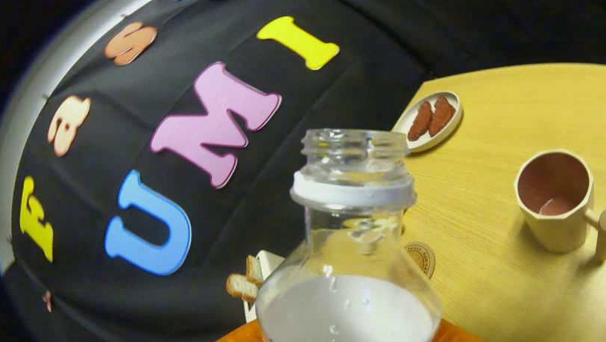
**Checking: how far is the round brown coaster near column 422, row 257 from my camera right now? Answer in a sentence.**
It's 0.326 metres away.

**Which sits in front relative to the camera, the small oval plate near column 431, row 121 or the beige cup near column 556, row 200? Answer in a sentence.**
The beige cup is closer.

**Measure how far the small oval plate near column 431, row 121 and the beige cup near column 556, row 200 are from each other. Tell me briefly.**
Estimated: 0.421 metres.

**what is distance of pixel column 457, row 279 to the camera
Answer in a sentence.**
It's roughly 0.246 metres from the lens.

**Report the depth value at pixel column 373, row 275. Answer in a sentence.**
I'd estimate 0.066 metres.

